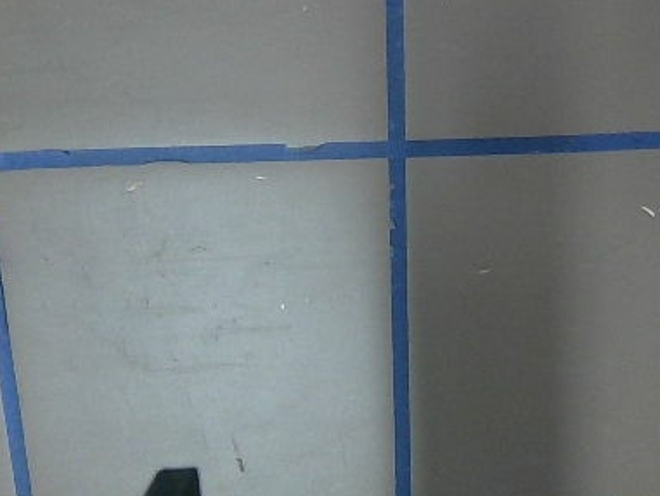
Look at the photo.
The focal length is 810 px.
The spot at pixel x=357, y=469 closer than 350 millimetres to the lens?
no
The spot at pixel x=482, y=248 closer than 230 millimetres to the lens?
no
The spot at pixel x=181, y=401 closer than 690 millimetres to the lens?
yes
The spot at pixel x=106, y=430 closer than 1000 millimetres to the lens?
yes
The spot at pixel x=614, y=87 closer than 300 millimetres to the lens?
no
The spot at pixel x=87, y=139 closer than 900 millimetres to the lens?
yes
